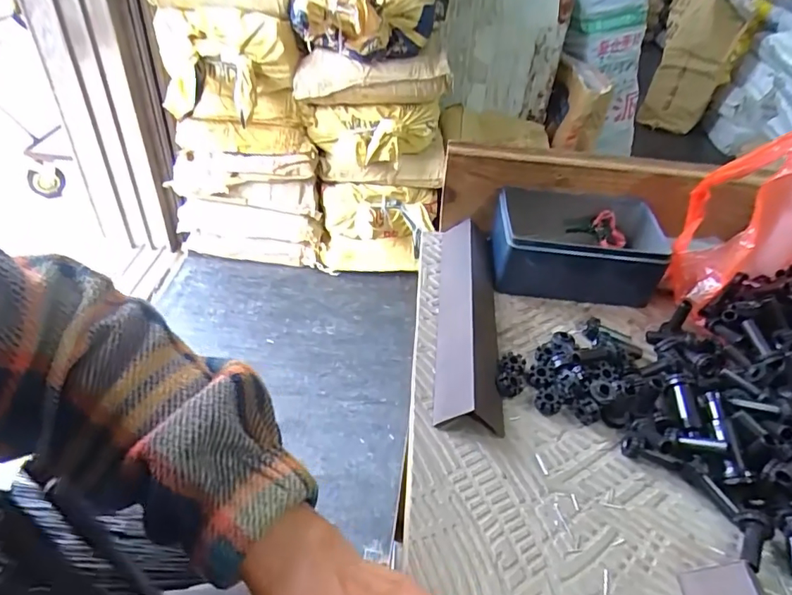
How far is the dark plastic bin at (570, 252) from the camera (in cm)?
49.0
